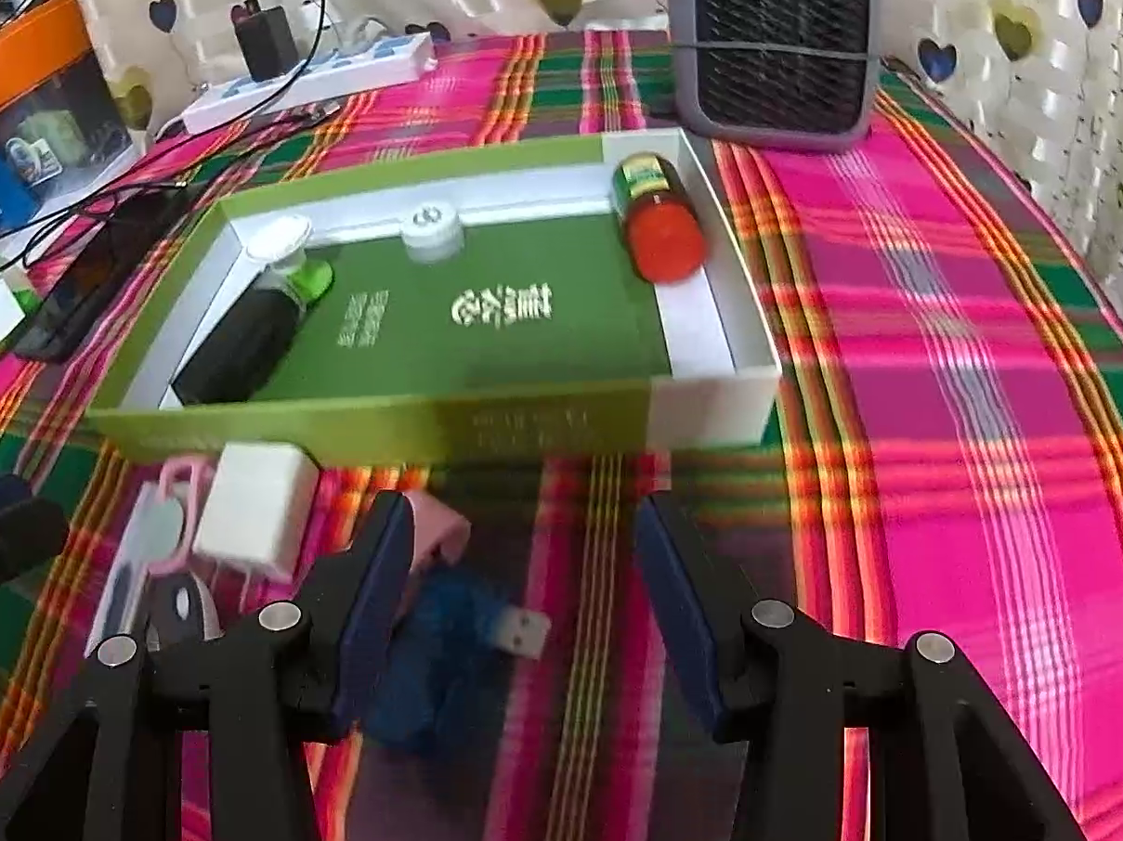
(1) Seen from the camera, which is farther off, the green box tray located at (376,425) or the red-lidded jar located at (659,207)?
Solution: The red-lidded jar
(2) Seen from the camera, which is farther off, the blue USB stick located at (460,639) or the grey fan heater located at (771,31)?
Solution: The grey fan heater
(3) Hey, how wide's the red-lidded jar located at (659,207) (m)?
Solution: 0.030 meters
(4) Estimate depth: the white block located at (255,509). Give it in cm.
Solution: 15.7 centimeters
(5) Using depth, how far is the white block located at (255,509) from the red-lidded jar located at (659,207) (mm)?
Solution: 176 millimeters
